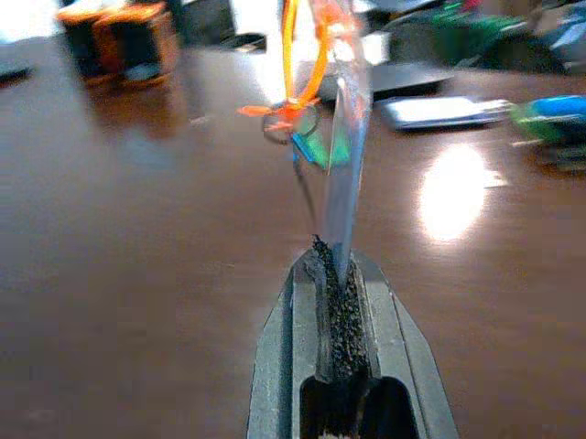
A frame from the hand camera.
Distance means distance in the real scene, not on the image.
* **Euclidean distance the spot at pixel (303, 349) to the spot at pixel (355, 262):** 30 millimetres
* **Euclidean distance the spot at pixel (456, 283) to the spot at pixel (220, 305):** 119 millimetres
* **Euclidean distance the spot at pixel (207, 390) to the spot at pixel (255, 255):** 81 millimetres
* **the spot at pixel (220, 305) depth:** 183 millimetres
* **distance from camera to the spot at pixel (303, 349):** 71 millimetres
